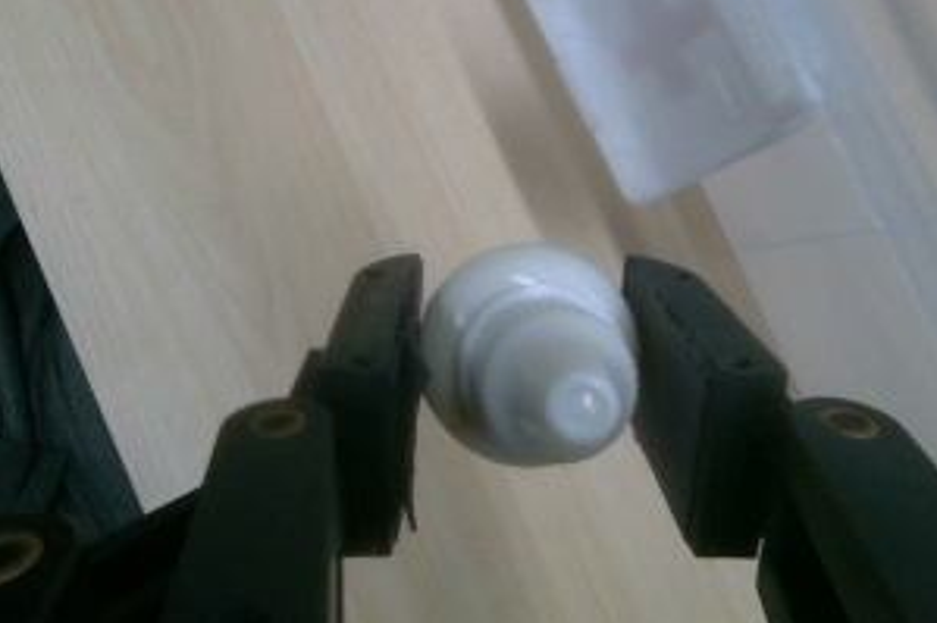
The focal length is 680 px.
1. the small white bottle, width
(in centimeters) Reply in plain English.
Close to 2.7 centimeters.
